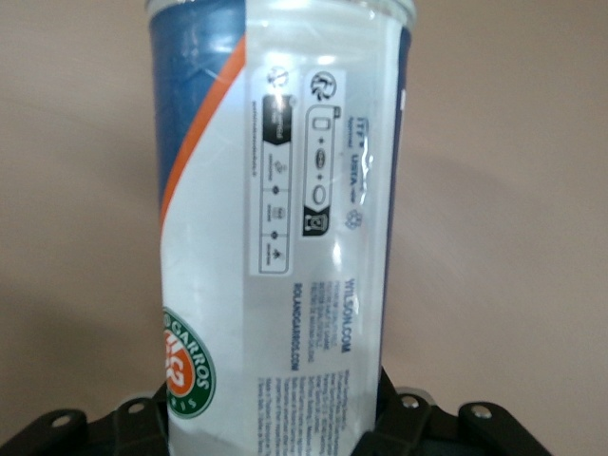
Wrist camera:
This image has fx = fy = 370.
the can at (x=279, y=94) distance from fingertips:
4.9 inches
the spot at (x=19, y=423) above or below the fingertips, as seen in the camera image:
below
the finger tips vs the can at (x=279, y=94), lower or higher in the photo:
lower
